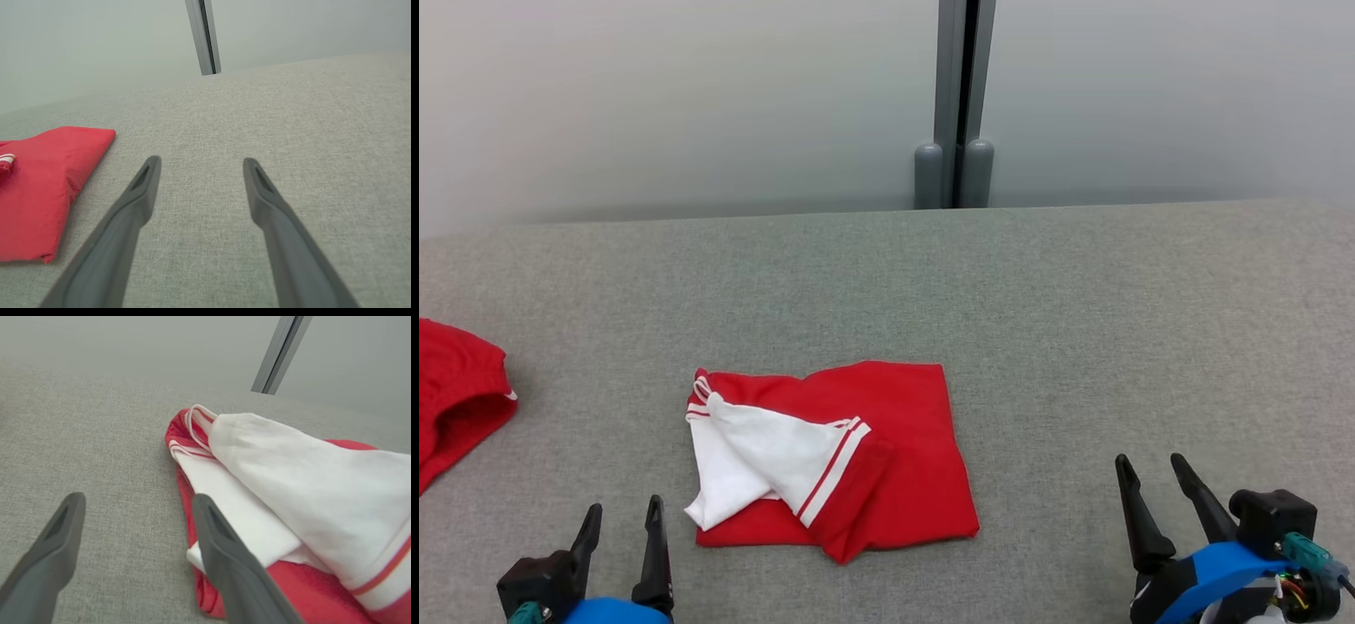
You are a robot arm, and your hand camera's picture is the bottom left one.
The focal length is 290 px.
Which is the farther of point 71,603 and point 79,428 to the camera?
point 79,428

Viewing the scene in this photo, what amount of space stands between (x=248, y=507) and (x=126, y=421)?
0.14m

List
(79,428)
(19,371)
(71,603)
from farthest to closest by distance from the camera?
(19,371) > (79,428) > (71,603)

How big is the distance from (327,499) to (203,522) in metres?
0.09

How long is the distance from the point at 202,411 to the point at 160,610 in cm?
12.6

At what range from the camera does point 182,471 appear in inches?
7.32

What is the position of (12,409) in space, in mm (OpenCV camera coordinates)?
(-170, -55, 227)

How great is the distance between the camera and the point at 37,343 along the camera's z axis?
0.59 metres

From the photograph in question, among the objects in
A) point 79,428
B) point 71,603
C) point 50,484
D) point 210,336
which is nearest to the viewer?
point 71,603

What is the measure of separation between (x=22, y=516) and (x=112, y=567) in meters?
0.06

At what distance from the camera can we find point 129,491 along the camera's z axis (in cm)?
18.6

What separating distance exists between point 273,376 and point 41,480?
648 mm

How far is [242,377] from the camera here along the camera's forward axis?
0.70 metres

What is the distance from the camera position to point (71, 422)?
0.23 meters

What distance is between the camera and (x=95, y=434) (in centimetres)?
22.7

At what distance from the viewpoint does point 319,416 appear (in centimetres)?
36.0

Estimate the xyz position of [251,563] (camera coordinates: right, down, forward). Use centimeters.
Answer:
(1.2, 2.4, 7.6)

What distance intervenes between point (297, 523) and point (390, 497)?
0.148 ft

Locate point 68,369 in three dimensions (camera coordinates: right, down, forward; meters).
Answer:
(-0.162, -0.121, 0.322)

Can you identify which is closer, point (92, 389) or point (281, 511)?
point (281, 511)

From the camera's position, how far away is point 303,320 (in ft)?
2.14

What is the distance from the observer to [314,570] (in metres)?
0.17
